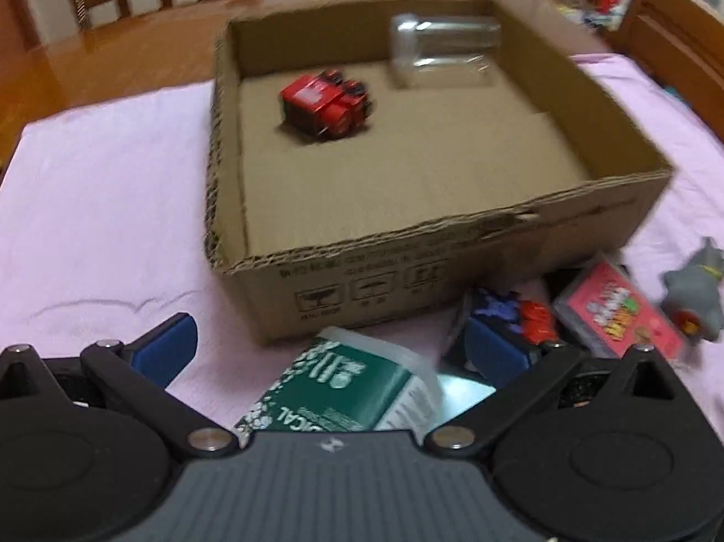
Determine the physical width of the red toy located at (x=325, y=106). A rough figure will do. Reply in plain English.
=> 62 millimetres, roughly.
